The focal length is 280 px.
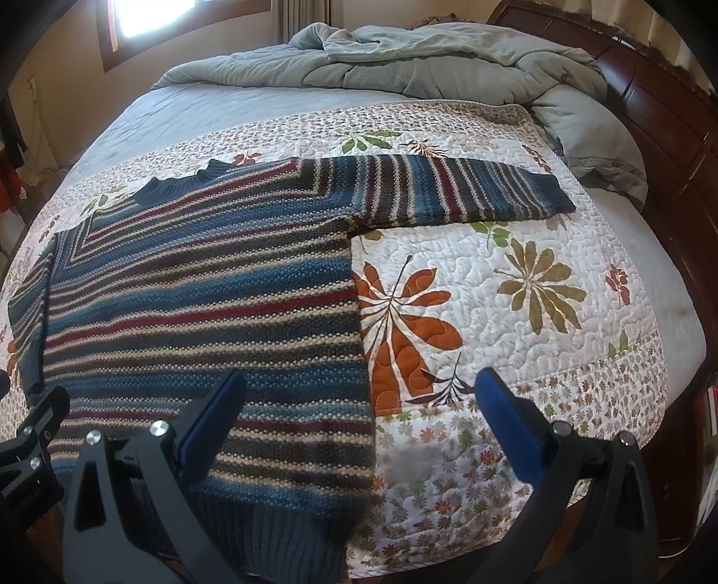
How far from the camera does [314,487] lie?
0.569ft

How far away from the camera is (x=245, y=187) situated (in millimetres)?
332

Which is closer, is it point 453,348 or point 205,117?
point 453,348

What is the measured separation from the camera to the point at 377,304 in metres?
0.262

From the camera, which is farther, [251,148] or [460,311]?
[251,148]

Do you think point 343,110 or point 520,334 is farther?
point 343,110

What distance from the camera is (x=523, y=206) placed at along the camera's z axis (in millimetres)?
343

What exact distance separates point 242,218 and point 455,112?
0.572m

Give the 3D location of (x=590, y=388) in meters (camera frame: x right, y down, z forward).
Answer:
(0.264, 0.107, 0.222)

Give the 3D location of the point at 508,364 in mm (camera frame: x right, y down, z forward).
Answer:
(144, 67, 238)

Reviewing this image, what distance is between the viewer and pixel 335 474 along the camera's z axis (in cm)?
17.9

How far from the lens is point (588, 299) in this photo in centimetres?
27.5

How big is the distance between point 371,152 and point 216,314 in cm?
35.0

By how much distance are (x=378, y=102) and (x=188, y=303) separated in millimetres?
644

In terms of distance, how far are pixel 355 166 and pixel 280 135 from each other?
0.252m

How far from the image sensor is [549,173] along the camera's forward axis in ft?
1.426

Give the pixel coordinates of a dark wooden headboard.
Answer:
[664, 103]

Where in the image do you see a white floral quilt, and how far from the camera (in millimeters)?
(516, 315), 260 millimeters

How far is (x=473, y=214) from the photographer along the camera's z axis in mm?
325
